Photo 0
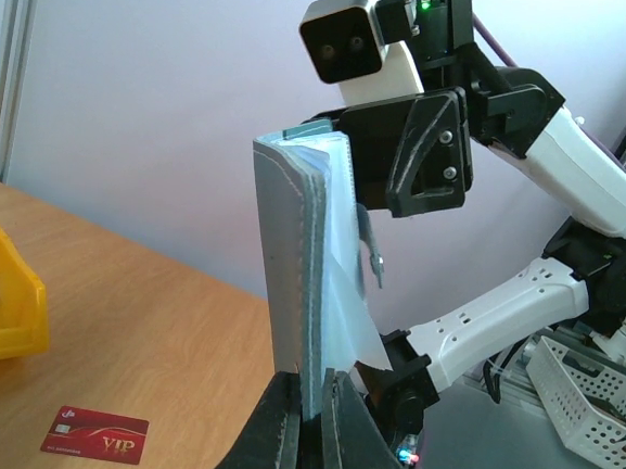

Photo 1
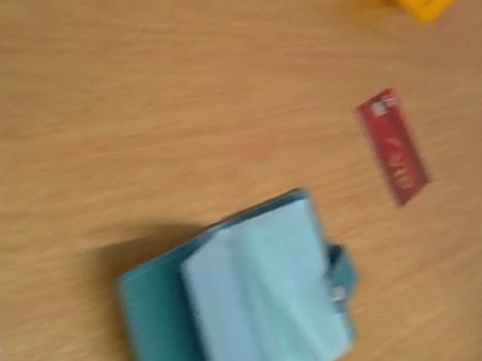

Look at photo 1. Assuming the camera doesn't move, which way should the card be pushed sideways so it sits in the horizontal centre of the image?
Left

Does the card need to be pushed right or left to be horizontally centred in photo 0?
Right

